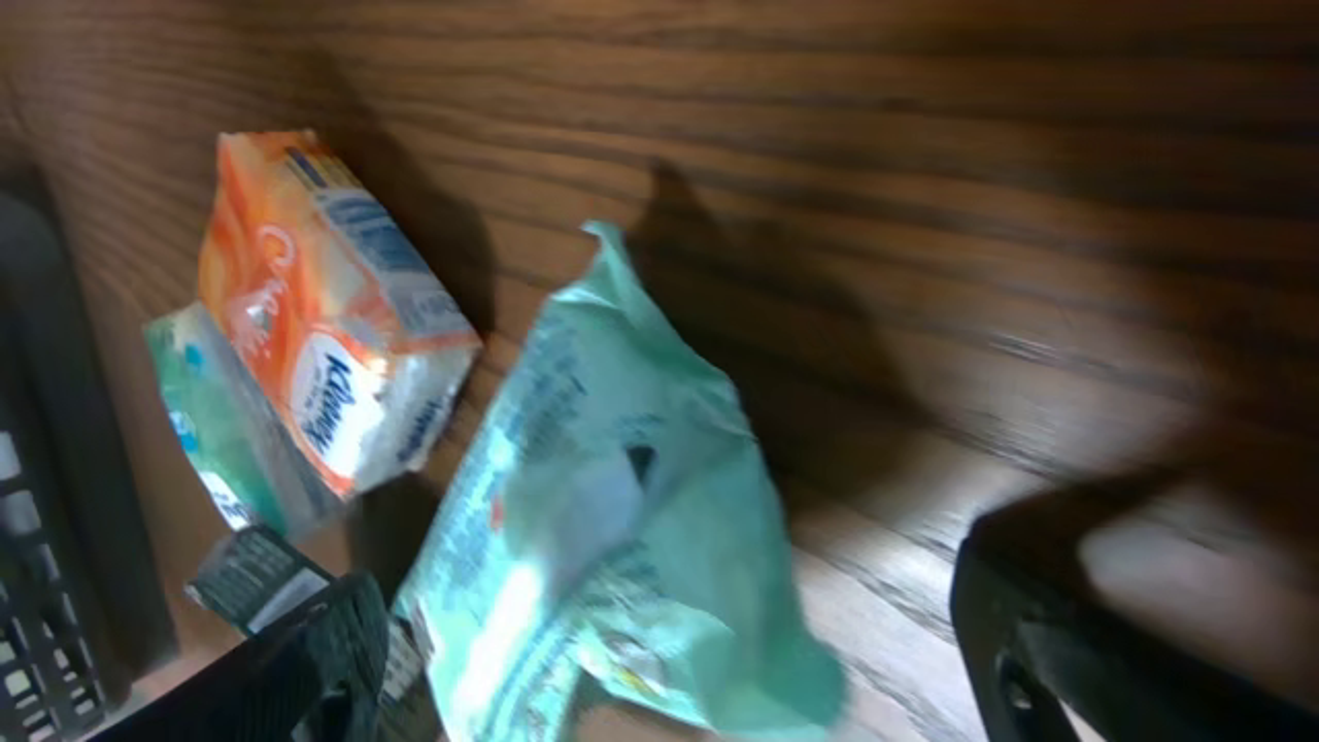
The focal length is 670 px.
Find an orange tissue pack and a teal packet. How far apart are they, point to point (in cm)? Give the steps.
Orange tissue pack: pixel (341, 320), depth ≈ 12.9 cm
Teal packet: pixel (598, 590), depth ≈ 9.3 cm
Gap across the image ≈ 6.7 cm
Depth gap = 12.9 - 9.3 = 3.6 cm
Straight-line distance = sqrt(gap across the image^2 + depth gap^2) = sqrt(6.7^2 + 3.6^2) = 7.6 cm
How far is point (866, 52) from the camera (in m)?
0.084
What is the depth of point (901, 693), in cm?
10.8
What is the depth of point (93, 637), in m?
0.410
